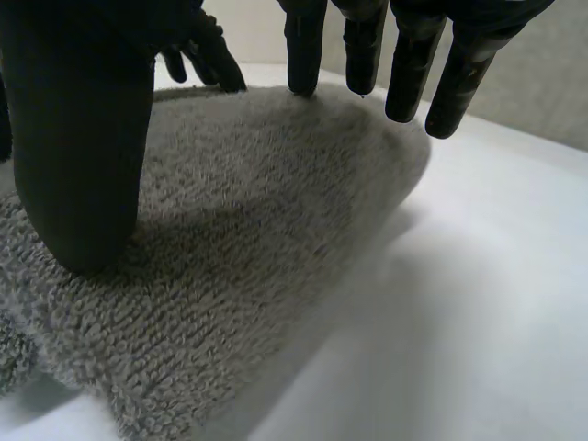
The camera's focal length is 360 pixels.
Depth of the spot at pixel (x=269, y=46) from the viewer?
32.3 in.
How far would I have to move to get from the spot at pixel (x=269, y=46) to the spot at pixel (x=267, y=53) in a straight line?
0.6 in.
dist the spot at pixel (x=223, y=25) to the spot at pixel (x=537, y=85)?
22.9 in.
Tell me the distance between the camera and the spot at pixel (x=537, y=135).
22.4 in.
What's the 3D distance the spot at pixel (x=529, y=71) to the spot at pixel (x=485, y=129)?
4.3 in.
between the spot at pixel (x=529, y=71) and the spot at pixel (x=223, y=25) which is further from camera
The spot at pixel (x=223, y=25).
